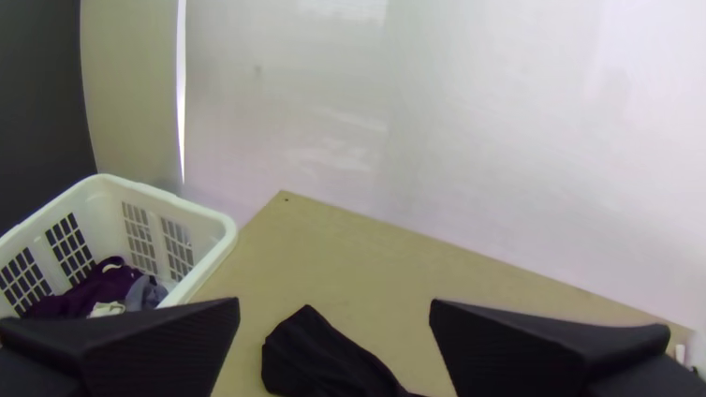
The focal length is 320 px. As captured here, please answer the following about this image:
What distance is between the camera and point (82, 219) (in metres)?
0.49

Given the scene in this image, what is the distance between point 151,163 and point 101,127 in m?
0.31

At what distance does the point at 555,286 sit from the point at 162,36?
1.02 m

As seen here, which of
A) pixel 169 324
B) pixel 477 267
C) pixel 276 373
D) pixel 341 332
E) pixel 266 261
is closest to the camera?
pixel 169 324

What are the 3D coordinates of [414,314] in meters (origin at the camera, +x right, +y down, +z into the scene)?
(0.079, 0.144, 0.384)

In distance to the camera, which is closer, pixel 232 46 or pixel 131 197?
pixel 131 197

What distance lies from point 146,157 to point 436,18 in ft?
2.88

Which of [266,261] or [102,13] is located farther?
[102,13]

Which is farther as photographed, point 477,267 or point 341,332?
point 477,267

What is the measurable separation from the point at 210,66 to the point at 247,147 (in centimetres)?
21.3

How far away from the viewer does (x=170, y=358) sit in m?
0.06

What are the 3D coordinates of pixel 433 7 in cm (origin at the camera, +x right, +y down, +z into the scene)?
(13.9, -32.5, 46.8)

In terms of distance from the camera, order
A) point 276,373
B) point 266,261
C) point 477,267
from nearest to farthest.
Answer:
point 276,373, point 266,261, point 477,267

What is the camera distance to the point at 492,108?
516 millimetres

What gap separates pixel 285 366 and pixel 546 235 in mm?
563

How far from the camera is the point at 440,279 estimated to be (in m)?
0.45

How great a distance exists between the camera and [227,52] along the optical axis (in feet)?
2.00

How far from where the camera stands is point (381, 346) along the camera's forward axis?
334mm

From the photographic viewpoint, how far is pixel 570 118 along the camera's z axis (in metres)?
0.47

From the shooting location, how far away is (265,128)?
2.193ft

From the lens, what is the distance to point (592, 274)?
0.58m

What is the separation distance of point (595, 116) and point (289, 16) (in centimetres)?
59.7

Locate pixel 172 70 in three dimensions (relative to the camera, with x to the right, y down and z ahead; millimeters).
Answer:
(-442, -331, 675)
